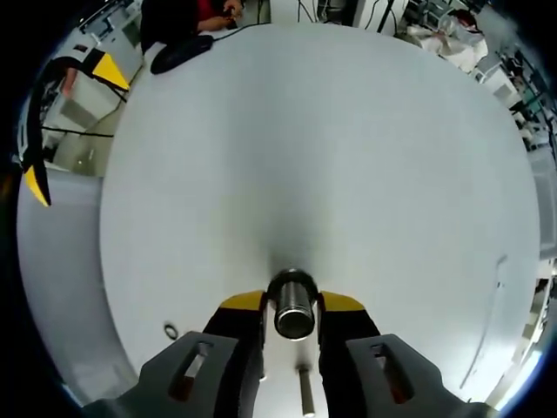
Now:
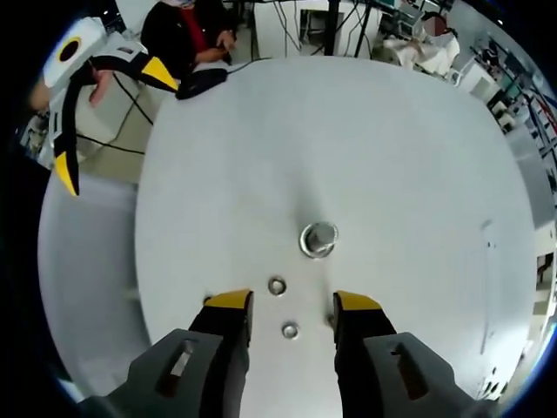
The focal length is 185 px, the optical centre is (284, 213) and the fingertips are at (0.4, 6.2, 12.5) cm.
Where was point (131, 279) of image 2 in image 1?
[99, 274]
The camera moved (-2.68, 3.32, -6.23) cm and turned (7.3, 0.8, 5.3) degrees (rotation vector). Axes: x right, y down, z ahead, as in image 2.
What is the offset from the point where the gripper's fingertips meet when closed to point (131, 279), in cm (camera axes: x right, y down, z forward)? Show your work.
Same point in image 1: (99, 274)
Lens distortion: too large to triangulate
Estimated depth ≈ 19.5 cm
Right of the camera ≈ -23.1 cm
Down from the camera ≈ 10.0 cm
From the fingertips = (right, down, depth) − fingertips = (-23.1, 10.0, 19.5) − (0.4, 6.2, 12.5) = (-23.5, 3.8, 7.0) cm
Between the fingers? no
